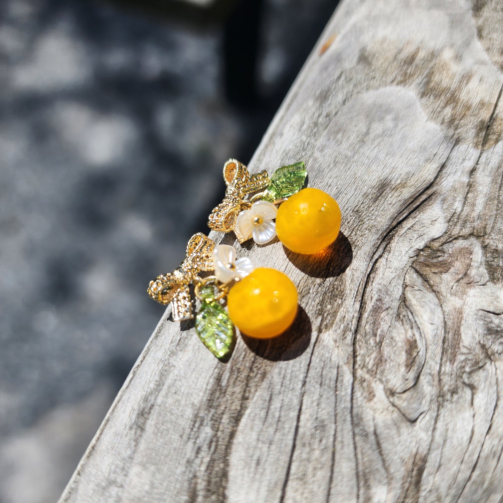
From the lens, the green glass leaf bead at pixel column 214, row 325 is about 12.8 cm away.
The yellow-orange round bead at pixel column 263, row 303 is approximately 1.3 cm in width.
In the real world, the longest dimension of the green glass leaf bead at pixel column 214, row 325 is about 1.3 cm.
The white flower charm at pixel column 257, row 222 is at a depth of 13.7 cm.
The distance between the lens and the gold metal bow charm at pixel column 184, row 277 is 13.5 cm.
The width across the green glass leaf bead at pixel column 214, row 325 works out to 0.7 cm.
